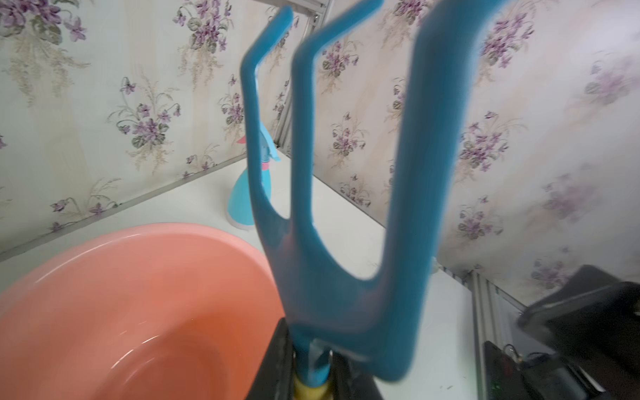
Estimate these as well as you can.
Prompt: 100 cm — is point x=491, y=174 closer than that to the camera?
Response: Yep.

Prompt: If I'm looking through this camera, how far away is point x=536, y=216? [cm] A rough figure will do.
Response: Roughly 62 cm.

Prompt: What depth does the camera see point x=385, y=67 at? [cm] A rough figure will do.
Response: Roughly 64 cm.

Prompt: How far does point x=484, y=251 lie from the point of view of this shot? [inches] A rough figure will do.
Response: Roughly 28 in.

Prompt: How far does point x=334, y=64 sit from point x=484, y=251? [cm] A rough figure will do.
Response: Roughly 67 cm.

